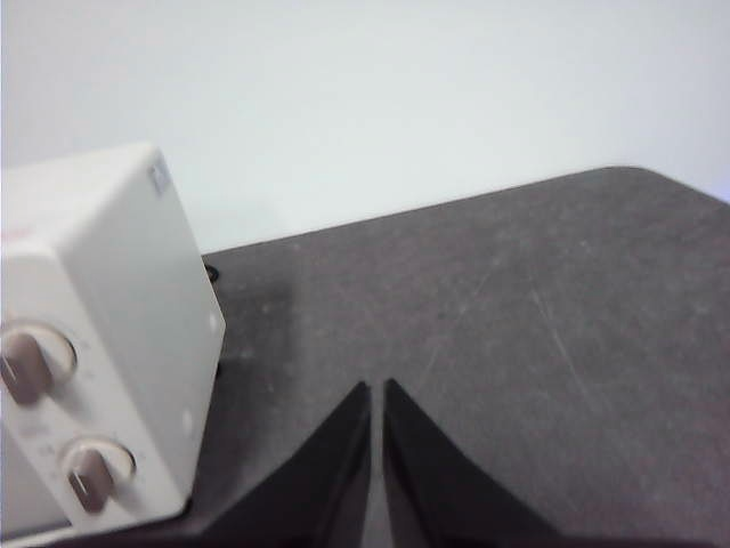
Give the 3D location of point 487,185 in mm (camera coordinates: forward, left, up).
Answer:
(722, -159, 122)

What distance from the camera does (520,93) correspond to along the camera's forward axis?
668 millimetres

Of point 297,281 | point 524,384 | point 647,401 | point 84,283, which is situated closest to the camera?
point 84,283

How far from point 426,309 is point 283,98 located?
1.064ft

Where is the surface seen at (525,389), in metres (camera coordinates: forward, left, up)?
(0.379, -0.111, -0.086)

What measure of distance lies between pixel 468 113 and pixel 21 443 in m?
0.59

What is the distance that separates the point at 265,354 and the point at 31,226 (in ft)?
0.84

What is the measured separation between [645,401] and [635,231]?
272 millimetres

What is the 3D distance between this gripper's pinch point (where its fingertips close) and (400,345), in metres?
0.33

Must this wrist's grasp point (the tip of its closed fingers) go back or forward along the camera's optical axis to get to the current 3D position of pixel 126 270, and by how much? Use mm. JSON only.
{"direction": "forward", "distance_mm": 157}

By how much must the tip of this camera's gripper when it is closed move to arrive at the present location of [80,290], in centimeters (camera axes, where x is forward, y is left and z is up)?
(10.8, 13.2, 2.1)

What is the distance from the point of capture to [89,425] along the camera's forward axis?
261 millimetres

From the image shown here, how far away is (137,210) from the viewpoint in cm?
31.3

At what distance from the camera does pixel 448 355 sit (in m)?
0.43

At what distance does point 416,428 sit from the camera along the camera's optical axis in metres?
0.10

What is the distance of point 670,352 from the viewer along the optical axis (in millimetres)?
390

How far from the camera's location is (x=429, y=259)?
586 mm

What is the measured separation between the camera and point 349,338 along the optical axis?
1.557ft

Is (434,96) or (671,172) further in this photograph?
(671,172)

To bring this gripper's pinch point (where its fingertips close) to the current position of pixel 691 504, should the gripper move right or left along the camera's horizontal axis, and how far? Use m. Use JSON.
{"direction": "right", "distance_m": 0.173}

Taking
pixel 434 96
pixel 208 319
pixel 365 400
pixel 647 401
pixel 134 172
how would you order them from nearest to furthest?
pixel 365 400 < pixel 134 172 < pixel 647 401 < pixel 208 319 < pixel 434 96

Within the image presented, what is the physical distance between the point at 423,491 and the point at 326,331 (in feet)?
1.38

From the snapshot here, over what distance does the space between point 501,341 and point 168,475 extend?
0.27 meters

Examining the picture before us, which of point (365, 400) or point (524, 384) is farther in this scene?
point (524, 384)

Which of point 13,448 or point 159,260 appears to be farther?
point 159,260

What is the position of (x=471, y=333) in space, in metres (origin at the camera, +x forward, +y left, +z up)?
(0.449, -0.085, -0.054)

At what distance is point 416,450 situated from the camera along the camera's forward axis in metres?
0.09
